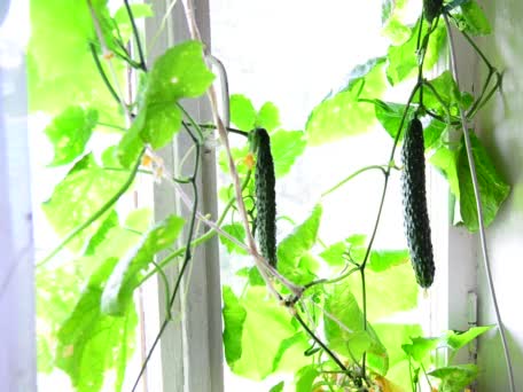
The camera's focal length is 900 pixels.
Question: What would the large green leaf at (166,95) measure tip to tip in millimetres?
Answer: About 127 millimetres.

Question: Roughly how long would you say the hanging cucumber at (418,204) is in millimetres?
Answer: About 182 millimetres.

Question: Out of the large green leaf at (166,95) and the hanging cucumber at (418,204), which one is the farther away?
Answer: The hanging cucumber.

